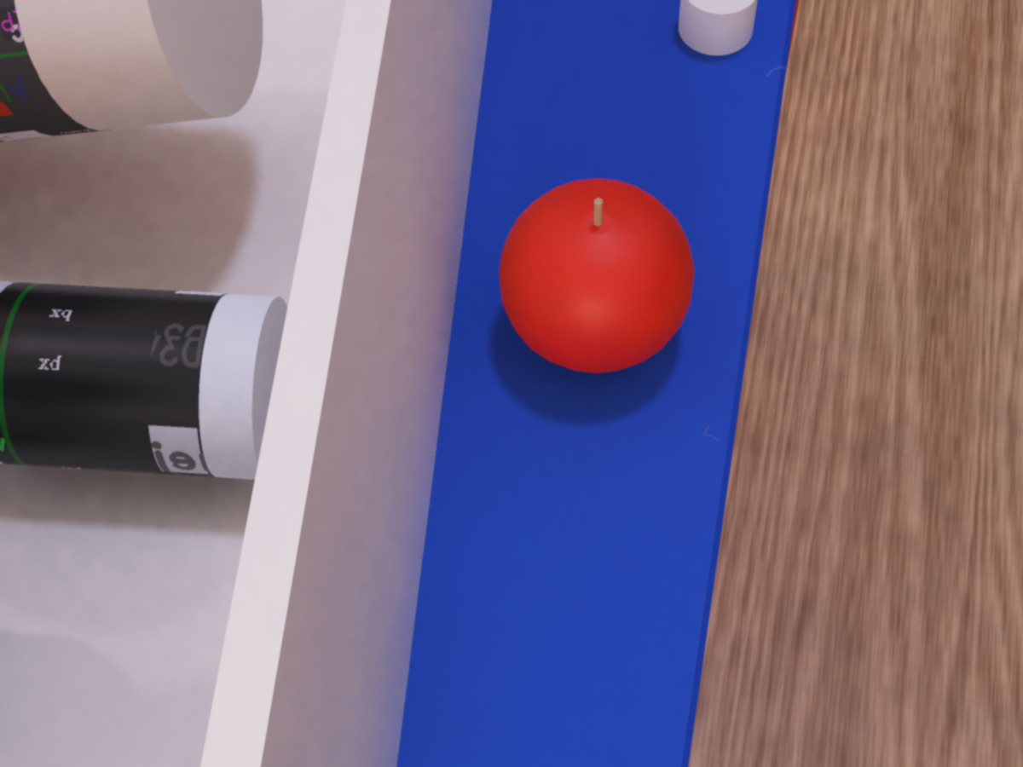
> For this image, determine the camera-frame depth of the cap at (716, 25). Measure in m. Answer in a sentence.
From the lens, the cap at (716, 25) is about 0.540 meters away.
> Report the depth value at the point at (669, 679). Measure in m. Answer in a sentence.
The point at (669, 679) appears at a camera distance of 0.435 meters.
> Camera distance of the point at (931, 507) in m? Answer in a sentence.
Measured from the camera, the point at (931, 507) is 1.147 meters away.
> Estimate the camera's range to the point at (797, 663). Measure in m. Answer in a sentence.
The point at (797, 663) has a depth from the camera of 1.088 meters.
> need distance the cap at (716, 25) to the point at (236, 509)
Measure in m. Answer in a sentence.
A string stretched from the cap at (716, 25) to the point at (236, 509) would measure 0.238 meters.
